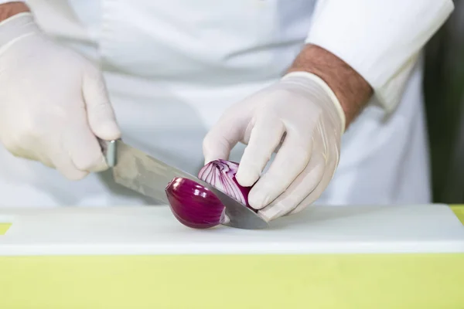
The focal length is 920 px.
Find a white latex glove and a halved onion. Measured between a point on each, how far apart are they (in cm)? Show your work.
White latex glove: at (293, 151), depth ≈ 94.1 cm
Halved onion: at (203, 198), depth ≈ 90.3 cm
Gap across the image ≈ 10.3 cm
Depth gap = 94.1 - 90.3 = 3.8 cm
Total distance = sqrt(gap across the image^2 + depth gap^2) = sqrt(10.3^2 + 3.8^2) = 11.0 cm
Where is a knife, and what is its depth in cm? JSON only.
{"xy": [160, 176], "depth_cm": 98.1}
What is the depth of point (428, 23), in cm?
107.2
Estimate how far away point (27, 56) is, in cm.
106.7
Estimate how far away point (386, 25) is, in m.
1.057
